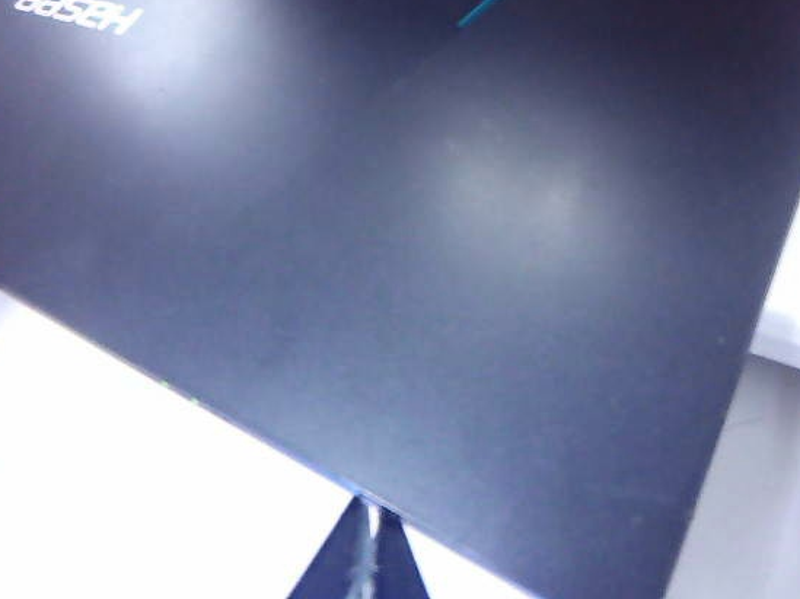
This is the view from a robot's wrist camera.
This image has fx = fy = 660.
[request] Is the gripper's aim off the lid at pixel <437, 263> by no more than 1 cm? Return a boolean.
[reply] False
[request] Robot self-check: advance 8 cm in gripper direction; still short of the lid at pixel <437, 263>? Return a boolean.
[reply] False
